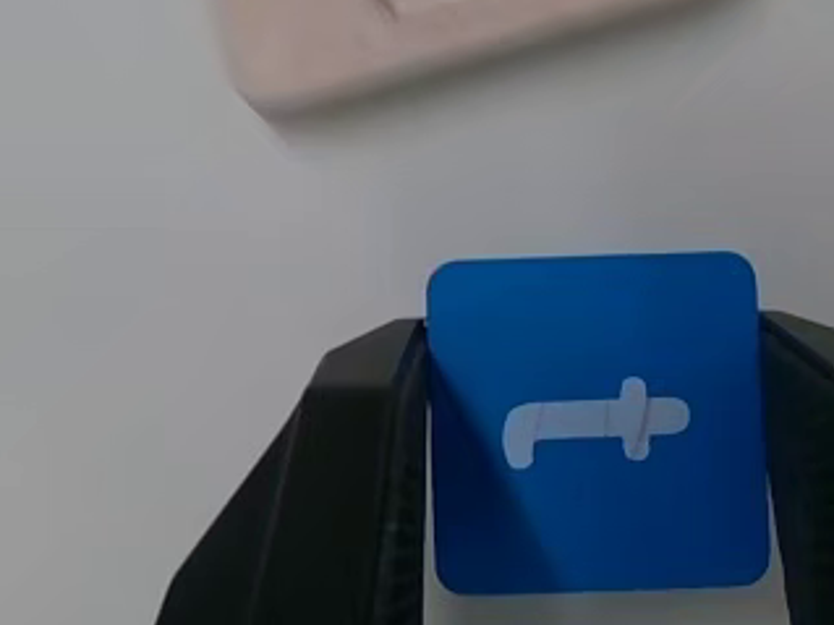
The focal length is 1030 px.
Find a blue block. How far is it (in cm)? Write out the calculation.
Location: (594, 383)
Endpoints: (592, 260), (603, 589)
Size in the image = sqrt((603 - 592)^2 + (589 - 260)^2) = 329 px
True size ≈ 3.0 cm
Distance from the camera = focal length * true size / size in the image = 1030 * 3.0 / 329 = 9.4 cm
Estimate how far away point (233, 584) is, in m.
0.065
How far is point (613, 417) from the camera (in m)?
0.094
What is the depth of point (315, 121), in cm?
12.1
